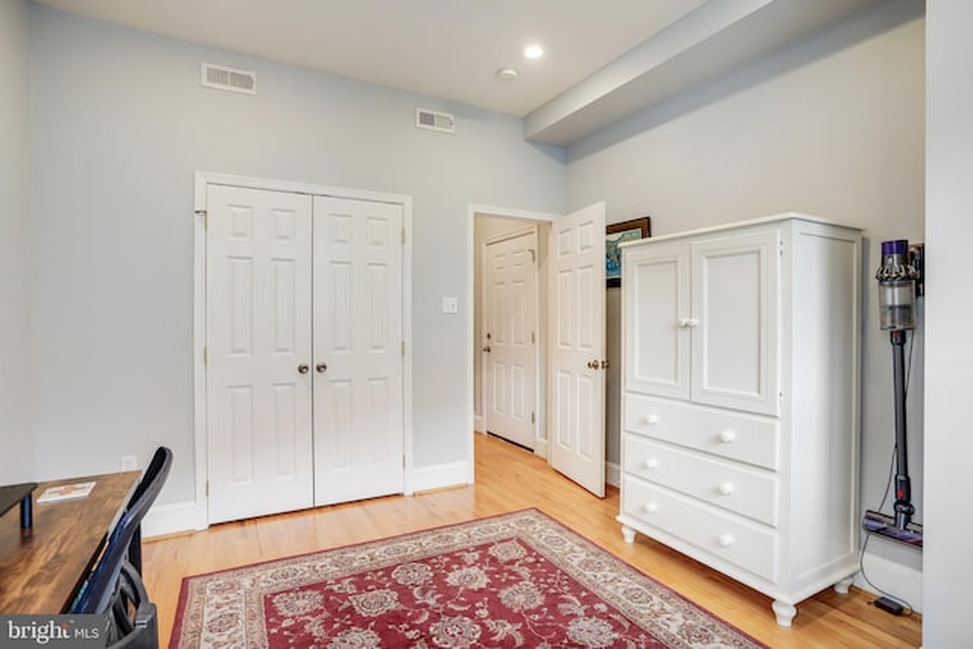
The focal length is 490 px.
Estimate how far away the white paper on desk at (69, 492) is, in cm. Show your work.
Edges: (38, 497), (93, 488)
Actual size ~ 17.2 cm
Apparent size = sqrt((93 - 38)**2 + (497 - 488)**2) = 56 px
Distance from the camera = focal length * actual size / apparent size = 490 * 17.2 / 56 = 150.5 cm
